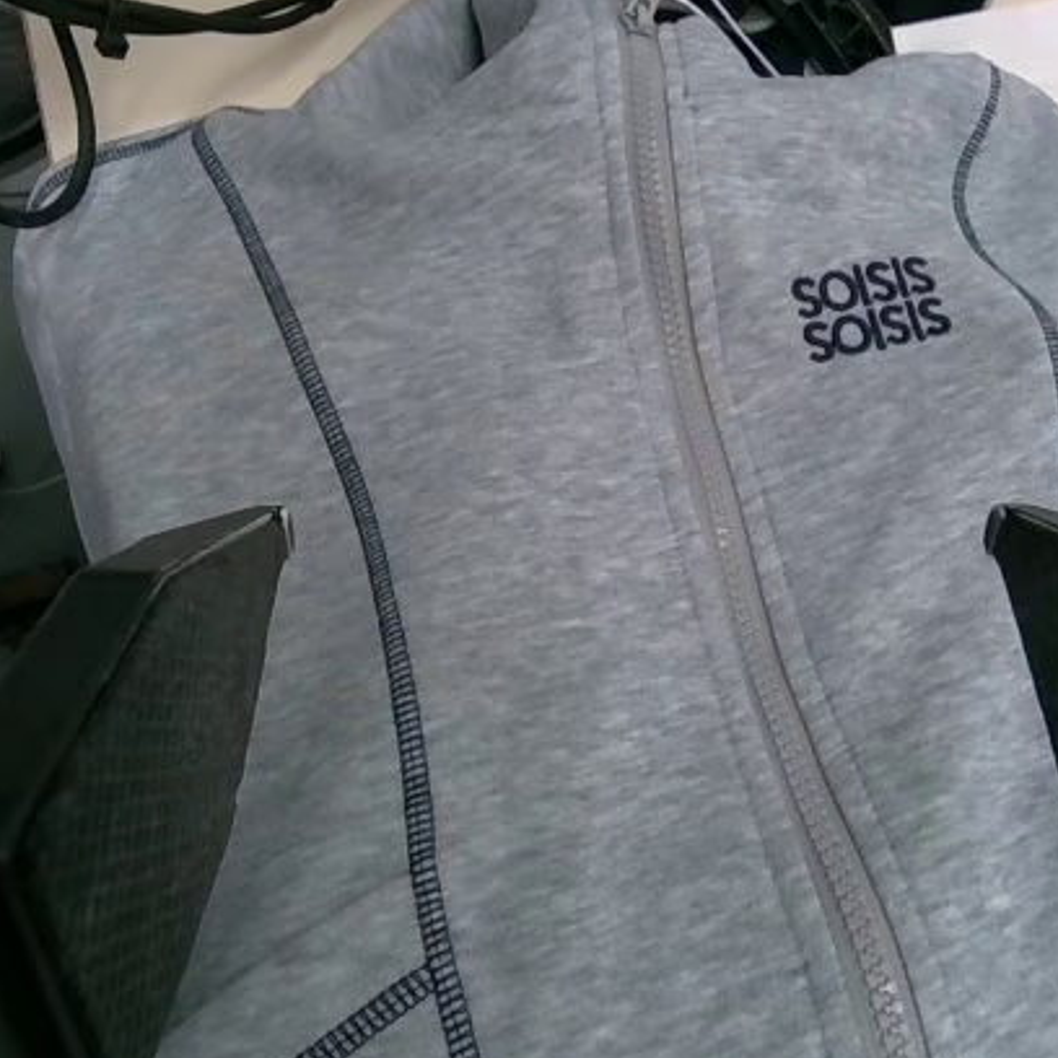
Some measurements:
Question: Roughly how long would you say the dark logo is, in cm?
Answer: 4.0 centimetres

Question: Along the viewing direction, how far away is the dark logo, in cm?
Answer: 29.0 centimetres

